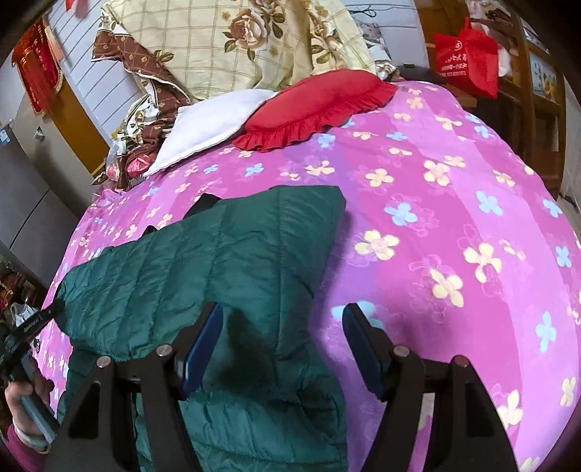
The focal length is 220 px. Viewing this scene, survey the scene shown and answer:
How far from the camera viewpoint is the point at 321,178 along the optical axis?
0.31 meters

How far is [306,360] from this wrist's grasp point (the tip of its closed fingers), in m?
0.04

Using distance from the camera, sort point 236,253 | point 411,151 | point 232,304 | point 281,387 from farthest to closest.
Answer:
point 411,151, point 236,253, point 232,304, point 281,387

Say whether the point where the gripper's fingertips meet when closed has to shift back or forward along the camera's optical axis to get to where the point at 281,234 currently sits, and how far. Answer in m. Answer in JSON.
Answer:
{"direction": "forward", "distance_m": 0.046}

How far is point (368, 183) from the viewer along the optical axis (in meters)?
0.27

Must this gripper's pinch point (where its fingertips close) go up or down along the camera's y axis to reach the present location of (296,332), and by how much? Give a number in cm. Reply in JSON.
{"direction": "down", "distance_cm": 2.1}

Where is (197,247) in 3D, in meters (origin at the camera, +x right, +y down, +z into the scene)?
(-0.076, 0.000, 0.195)

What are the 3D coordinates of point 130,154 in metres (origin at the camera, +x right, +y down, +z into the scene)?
(-0.659, -0.409, 0.750)

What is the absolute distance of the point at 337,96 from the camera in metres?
0.40

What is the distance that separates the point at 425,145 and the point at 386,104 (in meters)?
0.20

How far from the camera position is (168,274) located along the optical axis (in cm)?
18.7

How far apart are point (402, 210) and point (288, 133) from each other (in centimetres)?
28.2

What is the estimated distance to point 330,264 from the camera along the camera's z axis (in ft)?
0.71

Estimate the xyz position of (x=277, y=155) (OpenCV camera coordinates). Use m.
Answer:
(-0.006, -0.175, 0.395)

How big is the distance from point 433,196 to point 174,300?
29.7 cm

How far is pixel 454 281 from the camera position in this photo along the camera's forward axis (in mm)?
156

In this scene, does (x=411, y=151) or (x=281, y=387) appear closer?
(x=281, y=387)

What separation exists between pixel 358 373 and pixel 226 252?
0.14 m

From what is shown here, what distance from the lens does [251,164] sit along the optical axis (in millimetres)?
409

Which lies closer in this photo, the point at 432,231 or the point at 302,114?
the point at 432,231

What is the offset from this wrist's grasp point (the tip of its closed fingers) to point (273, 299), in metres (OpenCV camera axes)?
(-0.006, -0.001, 0.021)

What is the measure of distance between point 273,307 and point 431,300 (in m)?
0.14

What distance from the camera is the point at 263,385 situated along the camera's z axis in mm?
129

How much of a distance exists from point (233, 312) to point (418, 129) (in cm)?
41.7

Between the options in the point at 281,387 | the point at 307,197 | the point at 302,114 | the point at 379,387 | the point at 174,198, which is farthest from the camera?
the point at 174,198

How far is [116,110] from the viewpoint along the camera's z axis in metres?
0.80

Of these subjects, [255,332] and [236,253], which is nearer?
[255,332]
